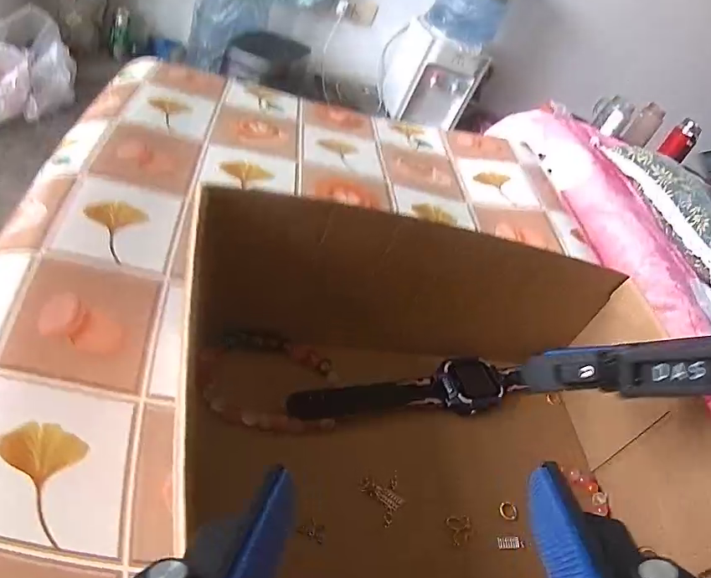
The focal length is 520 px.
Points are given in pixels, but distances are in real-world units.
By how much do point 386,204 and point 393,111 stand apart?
154.4 cm

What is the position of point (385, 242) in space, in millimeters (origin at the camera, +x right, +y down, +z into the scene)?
(17, -27, 300)

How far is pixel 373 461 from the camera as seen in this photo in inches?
11.72

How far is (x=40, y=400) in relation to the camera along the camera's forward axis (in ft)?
0.820

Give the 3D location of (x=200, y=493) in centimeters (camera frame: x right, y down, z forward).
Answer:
(-8.4, 10.4, 24.6)

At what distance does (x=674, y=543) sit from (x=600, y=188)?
511 mm

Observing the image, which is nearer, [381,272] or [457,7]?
[381,272]

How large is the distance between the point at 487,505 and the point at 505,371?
11.9cm

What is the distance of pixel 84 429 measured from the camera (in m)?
0.251

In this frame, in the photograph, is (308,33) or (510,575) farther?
(308,33)

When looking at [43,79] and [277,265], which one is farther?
[43,79]

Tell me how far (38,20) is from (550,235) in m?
1.610

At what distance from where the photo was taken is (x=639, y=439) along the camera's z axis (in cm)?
31.2

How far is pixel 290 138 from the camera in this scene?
55.5 cm

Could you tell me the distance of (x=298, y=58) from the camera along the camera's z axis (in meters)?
1.529

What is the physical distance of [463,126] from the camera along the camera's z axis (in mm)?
2049

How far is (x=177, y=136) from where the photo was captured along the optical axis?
48.1 centimetres

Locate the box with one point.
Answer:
(403,285)
